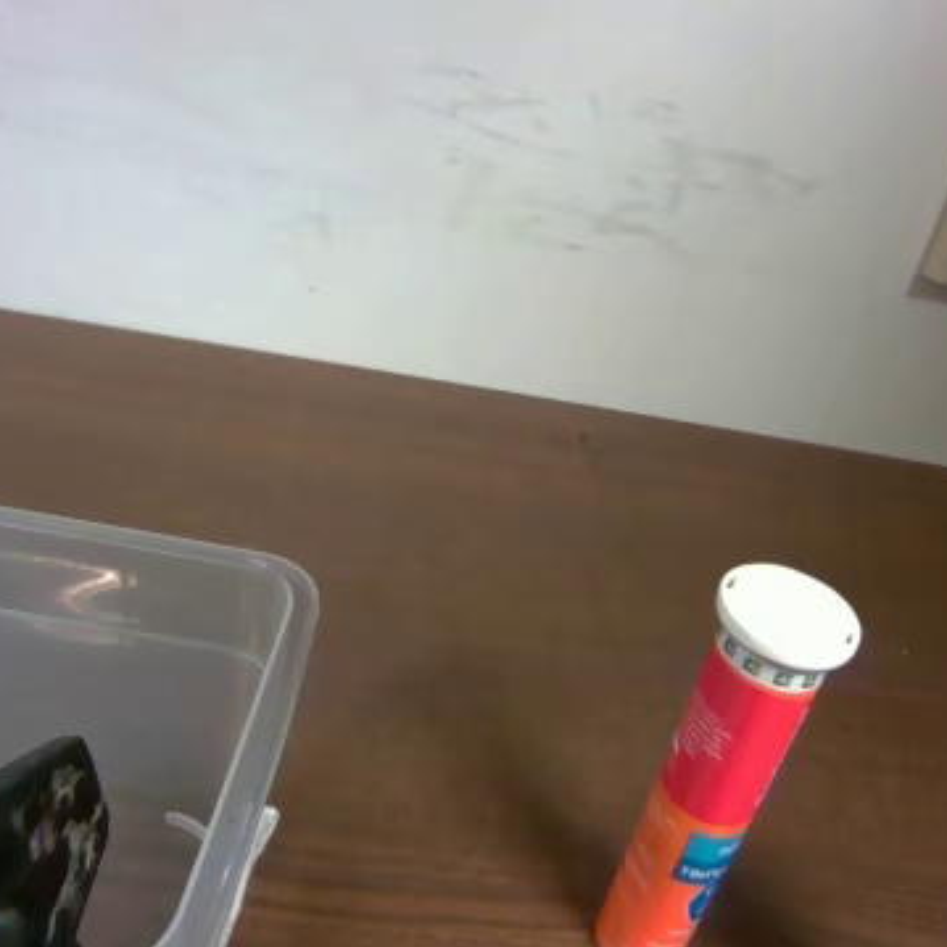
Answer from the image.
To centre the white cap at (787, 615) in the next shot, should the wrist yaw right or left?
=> Right.
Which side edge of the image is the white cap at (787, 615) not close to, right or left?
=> Left.
